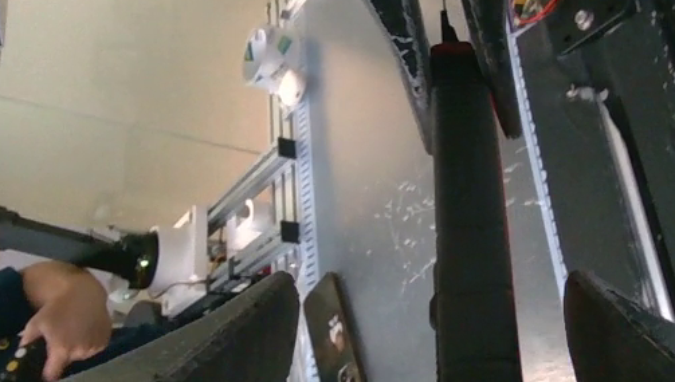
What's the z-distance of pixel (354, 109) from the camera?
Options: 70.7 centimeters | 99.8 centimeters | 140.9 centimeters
70.7 centimeters
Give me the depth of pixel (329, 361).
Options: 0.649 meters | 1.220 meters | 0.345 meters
0.649 meters
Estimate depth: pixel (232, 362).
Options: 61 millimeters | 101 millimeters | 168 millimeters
101 millimeters
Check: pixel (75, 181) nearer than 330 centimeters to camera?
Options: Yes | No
Yes
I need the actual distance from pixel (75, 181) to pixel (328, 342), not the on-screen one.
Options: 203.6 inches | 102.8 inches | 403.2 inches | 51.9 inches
51.9 inches
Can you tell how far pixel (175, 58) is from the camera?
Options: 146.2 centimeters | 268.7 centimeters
146.2 centimeters
